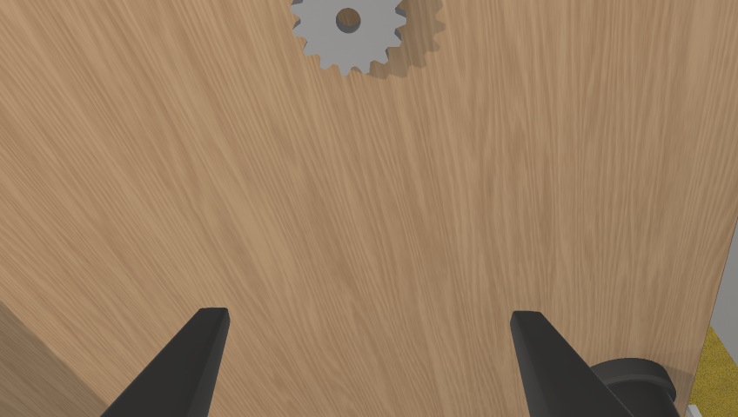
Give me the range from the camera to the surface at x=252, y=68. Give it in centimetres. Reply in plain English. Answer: From the lens, the surface at x=252, y=68 is about 29.2 centimetres away.
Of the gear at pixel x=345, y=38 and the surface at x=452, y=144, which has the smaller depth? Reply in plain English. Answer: In the depth comparison of the gear at pixel x=345, y=38 and the surface at x=452, y=144, the closer one is the gear at pixel x=345, y=38.
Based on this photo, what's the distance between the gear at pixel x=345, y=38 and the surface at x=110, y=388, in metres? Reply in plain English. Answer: The surface at x=110, y=388 lies at a distance from the gear at pixel x=345, y=38 of about 0.440 metres.
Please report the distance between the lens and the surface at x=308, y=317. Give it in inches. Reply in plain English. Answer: Measured from the camera, the surface at x=308, y=317 is 16.9 inches away.
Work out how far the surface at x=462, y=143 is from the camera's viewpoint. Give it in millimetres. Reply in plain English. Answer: In camera coordinates, the surface at x=462, y=143 has a depth of 319 millimetres.
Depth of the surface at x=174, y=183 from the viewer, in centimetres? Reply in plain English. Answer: Relative to the camera, the surface at x=174, y=183 sits at a depth of 34.5 centimetres.
